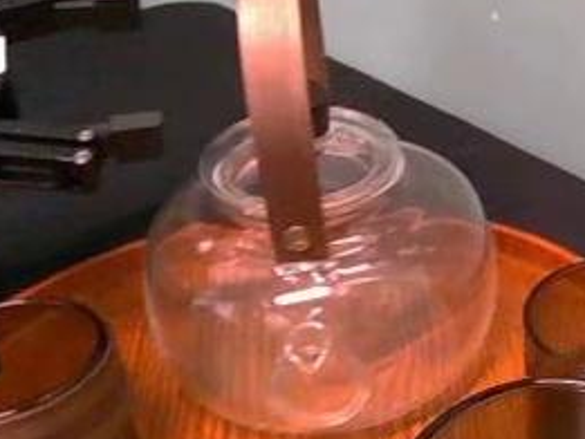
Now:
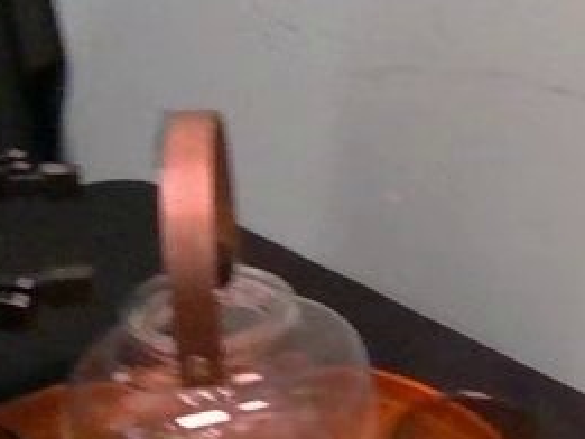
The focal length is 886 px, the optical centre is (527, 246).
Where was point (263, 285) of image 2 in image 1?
[362, 131]
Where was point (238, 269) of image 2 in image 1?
[333, 114]
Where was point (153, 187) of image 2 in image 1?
[227, 12]
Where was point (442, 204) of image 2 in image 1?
[554, 25]
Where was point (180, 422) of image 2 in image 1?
[276, 300]
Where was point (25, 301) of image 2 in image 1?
[86, 156]
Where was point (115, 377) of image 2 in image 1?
[198, 245]
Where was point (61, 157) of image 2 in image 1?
out of view
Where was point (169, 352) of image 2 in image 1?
[258, 216]
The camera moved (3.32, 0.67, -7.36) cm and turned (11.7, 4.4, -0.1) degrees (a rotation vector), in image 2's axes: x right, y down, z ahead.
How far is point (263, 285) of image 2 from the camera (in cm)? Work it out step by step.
Same point in image 1: (362, 131)
Lens distortion: small
Without the rotation = (362, 131) rotated by (-11.7, -4.4, 0.1) degrees = (291, 312)
Parallax in x = 291 − 263 = 28 px
Pixels from centre = 291 − 527 = -236 px
Depth = (focal length × move right − pixels from centre × move ahead) ÷ parallax = (886 × 3.32 − (-236) × (-7.36)) ÷ 28 = (2941.52 − 1736.96) ÷ 28 = 1204.56 ÷ 28 = 43.0 cm
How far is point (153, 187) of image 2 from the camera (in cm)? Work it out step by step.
Same point in image 1: (227, 12)
Lens distortion: small
Without the rotation = (227, 12) rotated by (-11.7, -4.4, 0.1) degrees = (160, 194)
Parallax in x = 160 − 153 = 7 px, too small to triangulate
Depth by eye ≈ 89.7 cm
